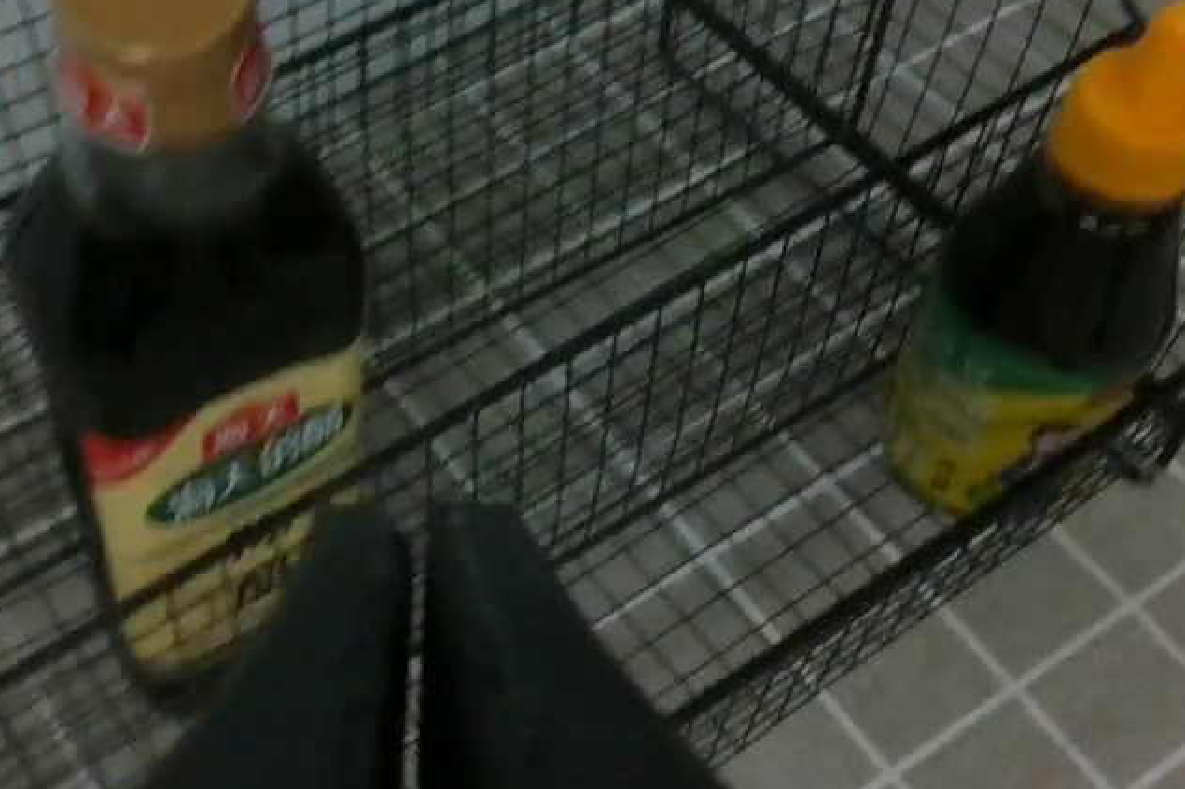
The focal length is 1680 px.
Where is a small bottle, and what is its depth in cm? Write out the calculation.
Position in the image: (1042, 323)
Edge pixels: (983, 196), (1170, 325)
Apparent size = √((1170 − 983)² + (325 − 196)²) = 227 px
Physical size ≈ 5.4 cm
Depth = focal length × physical size / apparent size = 1680 × 5.4 / 227 = 40.0 cm
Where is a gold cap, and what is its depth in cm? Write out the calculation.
Position in the image: (155, 6)
Edge pixels: (59, 38), (261, 33)
Apparent size = √((261 − 59)² + (38 − 33)²) = 202 px
Physical size ≈ 3.3 cm
Depth = focal length × physical size / apparent size = 1680 × 3.3 / 202 = 27.4 cm
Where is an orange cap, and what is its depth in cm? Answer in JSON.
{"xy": [1143, 109], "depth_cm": 37.2}
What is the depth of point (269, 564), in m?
0.39
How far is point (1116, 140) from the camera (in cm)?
37.8
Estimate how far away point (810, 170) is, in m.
0.61
